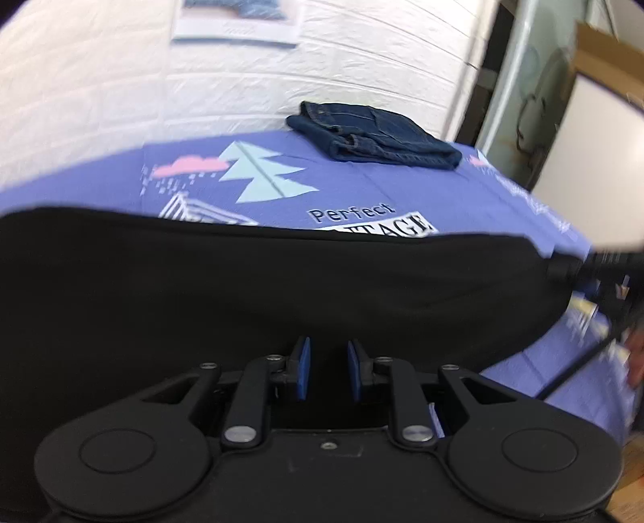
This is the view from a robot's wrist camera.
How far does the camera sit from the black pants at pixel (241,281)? 17.0 centimetres
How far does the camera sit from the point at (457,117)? 69.1 centimetres
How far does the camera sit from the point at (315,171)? 34.2 centimetres
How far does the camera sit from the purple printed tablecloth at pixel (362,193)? 32.5 centimetres
